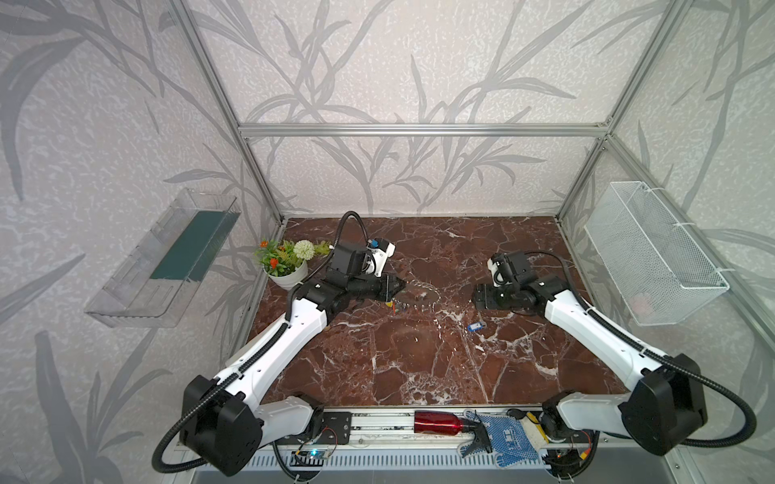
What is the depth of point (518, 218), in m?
1.259
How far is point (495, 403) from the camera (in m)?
0.792
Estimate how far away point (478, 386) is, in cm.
82.0
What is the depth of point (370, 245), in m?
0.696
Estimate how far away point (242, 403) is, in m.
0.393
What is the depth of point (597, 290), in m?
1.069
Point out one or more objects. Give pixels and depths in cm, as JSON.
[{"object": "key with blue tag", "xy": [478, 326], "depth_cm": 92.6}]
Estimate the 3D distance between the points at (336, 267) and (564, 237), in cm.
101.5
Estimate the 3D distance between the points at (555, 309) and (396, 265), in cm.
62.0
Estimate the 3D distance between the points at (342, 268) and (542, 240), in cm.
87.8
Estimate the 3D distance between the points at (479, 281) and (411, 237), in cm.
31.3
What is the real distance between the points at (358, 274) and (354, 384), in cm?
38.0
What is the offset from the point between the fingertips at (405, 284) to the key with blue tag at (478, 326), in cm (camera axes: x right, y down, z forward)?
22.6, 15.2, 15.7
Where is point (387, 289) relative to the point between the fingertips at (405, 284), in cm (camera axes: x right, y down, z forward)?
-3.9, -0.3, -10.2
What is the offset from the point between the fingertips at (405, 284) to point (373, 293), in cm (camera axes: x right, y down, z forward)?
-7.0, 0.7, -9.5
